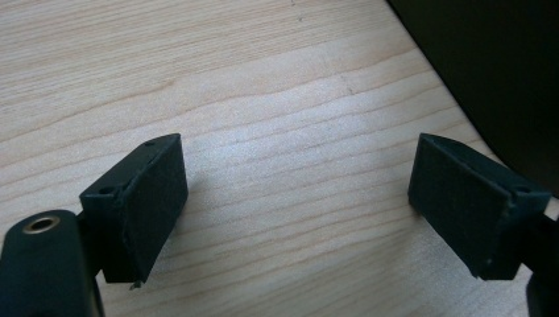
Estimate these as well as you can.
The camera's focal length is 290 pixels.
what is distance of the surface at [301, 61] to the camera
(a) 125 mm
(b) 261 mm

a

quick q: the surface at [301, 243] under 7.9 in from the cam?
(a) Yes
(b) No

a

